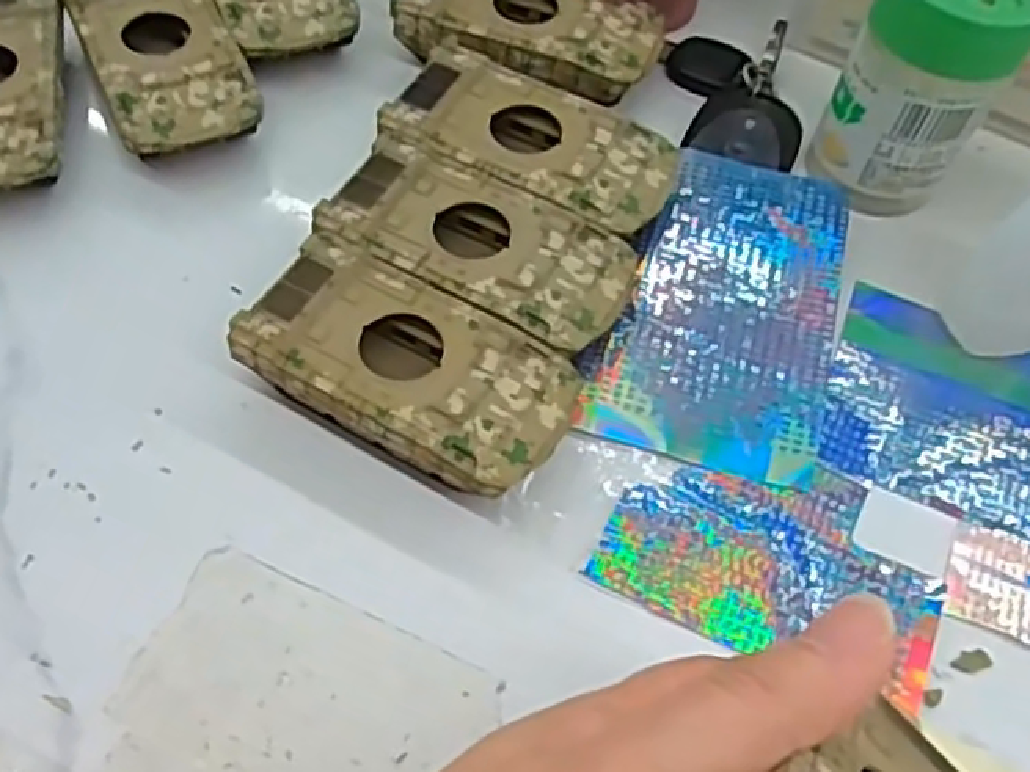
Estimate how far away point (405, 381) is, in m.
0.285
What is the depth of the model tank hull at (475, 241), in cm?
32.2
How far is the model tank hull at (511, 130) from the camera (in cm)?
34.6
